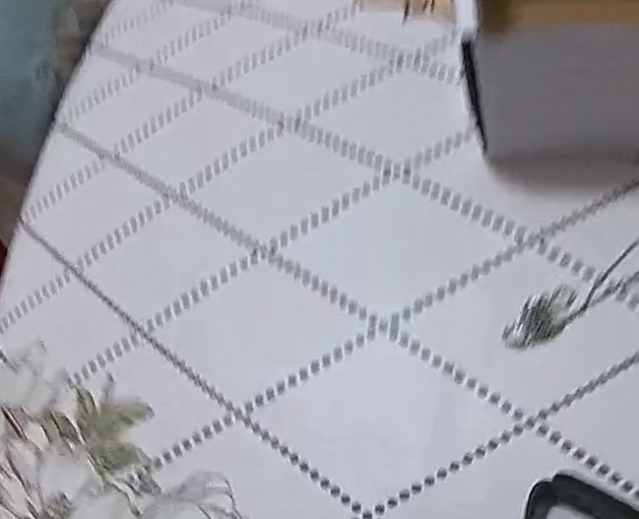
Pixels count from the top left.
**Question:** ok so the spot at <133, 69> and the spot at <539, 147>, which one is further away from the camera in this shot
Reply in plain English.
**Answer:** Looks like the spot at <133, 69>.

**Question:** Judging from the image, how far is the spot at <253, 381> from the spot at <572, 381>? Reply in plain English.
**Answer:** Roughly 4.6 inches in a straight line.

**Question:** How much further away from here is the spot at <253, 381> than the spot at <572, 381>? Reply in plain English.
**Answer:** The gap is 1.5 inches.

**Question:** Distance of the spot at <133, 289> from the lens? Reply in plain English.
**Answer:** Close to 10.6 inches.

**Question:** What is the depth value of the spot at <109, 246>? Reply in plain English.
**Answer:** Estimated at 11.3 inches.

